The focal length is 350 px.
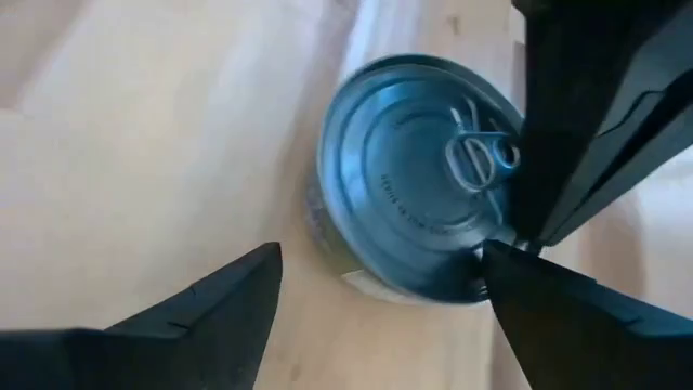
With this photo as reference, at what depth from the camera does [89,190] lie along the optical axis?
108 millimetres

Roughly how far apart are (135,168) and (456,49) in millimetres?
154

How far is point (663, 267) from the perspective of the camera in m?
0.18

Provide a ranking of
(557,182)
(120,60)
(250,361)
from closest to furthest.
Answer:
1. (250,361)
2. (557,182)
3. (120,60)

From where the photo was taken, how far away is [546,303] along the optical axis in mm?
76

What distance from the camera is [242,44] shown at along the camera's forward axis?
141 mm

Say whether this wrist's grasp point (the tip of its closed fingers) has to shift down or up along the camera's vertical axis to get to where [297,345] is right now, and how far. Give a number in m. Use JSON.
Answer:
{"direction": "down", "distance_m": 0.031}

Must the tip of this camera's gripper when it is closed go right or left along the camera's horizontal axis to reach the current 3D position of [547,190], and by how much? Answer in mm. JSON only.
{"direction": "right", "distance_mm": 48}

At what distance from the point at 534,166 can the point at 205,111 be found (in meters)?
0.12

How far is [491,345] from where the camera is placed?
0.14 metres

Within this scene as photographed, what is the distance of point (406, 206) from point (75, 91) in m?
0.12

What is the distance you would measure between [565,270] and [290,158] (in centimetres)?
9.5

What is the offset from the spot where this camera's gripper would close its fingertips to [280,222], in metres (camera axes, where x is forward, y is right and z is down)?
(0.015, -0.036, -0.009)

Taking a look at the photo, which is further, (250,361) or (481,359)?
(481,359)

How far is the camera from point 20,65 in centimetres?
11.3

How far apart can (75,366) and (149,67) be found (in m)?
0.12

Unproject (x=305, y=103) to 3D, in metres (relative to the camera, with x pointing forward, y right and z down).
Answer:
(0.142, -0.019, -0.037)

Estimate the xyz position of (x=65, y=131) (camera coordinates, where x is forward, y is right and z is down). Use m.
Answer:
(0.111, -0.092, -0.020)

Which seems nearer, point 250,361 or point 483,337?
point 250,361

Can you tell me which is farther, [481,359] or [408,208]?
[481,359]

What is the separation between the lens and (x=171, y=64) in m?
0.13

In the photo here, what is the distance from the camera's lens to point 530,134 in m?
0.11

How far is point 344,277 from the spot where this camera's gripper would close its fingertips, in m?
0.02

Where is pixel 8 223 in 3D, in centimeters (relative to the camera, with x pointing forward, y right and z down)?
(9.9, -9.9, 0.8)

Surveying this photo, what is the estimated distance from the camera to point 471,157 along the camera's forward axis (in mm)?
115

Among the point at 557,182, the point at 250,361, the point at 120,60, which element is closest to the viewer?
the point at 250,361
